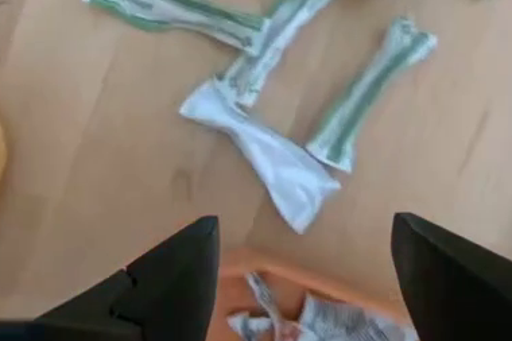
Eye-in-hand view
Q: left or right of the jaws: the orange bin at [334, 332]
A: It's right for the orange bin at [334, 332].
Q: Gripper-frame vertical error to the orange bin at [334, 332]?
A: You'd move 0.105 m down.
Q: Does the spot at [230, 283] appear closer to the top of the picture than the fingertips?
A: No.
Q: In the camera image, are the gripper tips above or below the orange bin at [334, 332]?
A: The gripper tips appear above the orange bin at [334, 332] in the camera image.
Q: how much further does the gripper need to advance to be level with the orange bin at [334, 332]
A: About 0.079 m, forward only.
